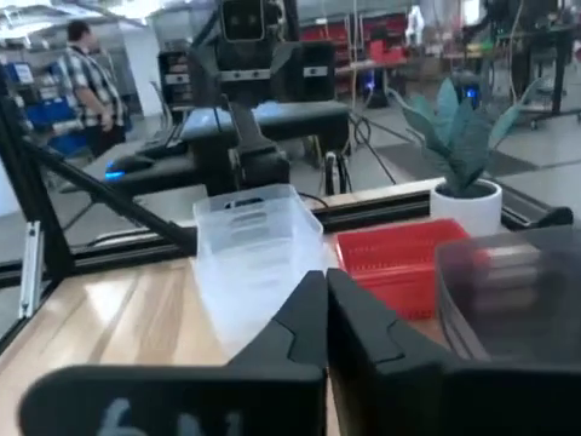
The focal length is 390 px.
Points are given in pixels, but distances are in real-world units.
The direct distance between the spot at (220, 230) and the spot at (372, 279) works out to 24 centimetres.
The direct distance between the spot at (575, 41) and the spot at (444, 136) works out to 433 centimetres.
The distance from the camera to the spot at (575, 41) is 374 centimetres.
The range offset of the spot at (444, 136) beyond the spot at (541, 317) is 14 centimetres.
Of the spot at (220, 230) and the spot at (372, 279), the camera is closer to the spot at (372, 279).
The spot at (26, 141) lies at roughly 58 centimetres from the camera.
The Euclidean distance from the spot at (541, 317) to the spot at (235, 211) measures 39 centimetres.
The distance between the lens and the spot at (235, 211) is 57 centimetres.
